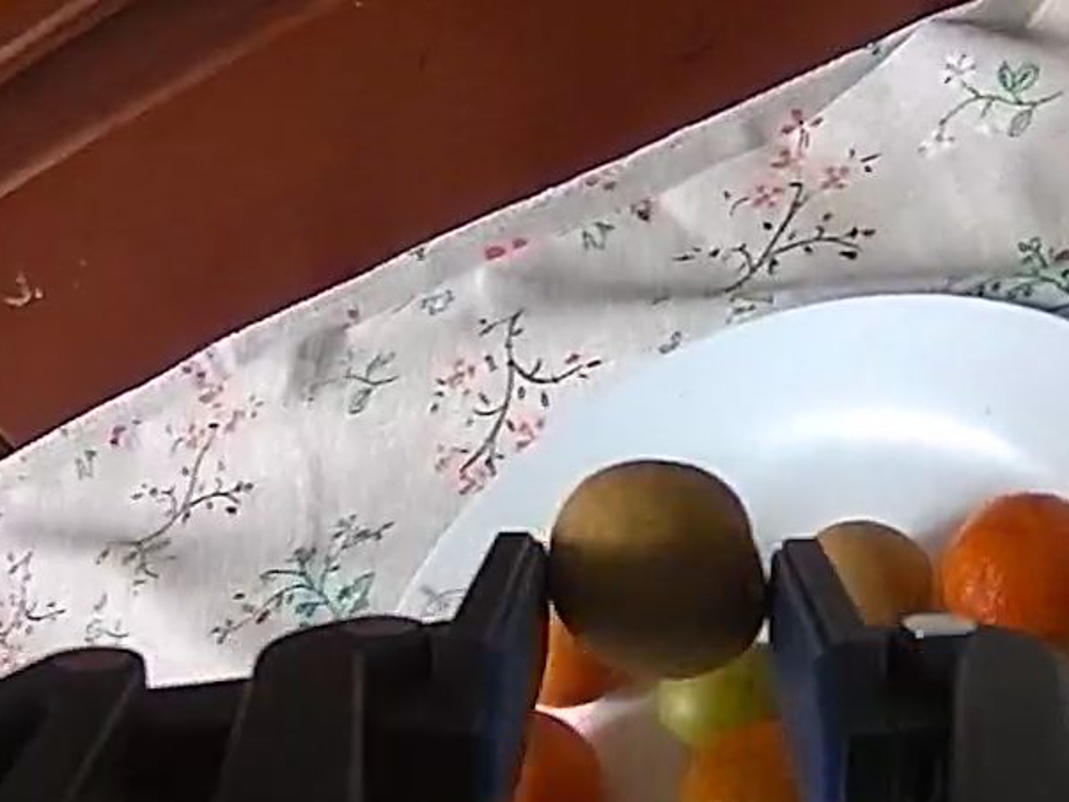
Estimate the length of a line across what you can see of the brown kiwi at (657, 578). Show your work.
True span ≈ 2.4 cm
Edge pixels: (642, 461), (671, 679)
Apparent span = sqrt((671 - 642)^2 + (679 - 461)^2) = 220 px
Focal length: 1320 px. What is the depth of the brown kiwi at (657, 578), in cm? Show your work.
Depth = focal length * true span / apparent span = 1320 * 2.4 / 220 = 14.4 cm
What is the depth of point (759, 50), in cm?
38.1
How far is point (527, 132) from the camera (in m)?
0.390
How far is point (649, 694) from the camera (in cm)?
27.3
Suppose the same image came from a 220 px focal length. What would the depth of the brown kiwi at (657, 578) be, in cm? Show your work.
Depth = focal length * true span / apparent span = 220 * 2.4 / 220 = 2.4 cm
